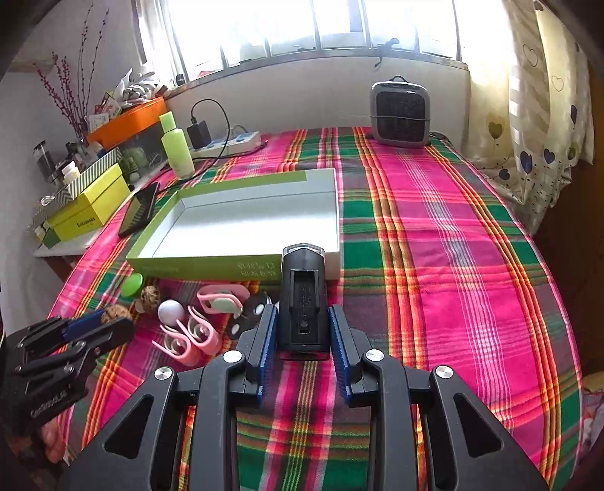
Q1. In this picture, how far from the camera is the surface at (437, 291)?
A1. 173 millimeters

Q2. Estimate how far from the lens the surface at (341, 133) is.
A2. 483 millimeters

Q3. Estimate how far from the lens the surface at (393, 360) is.
A3. 74 millimeters

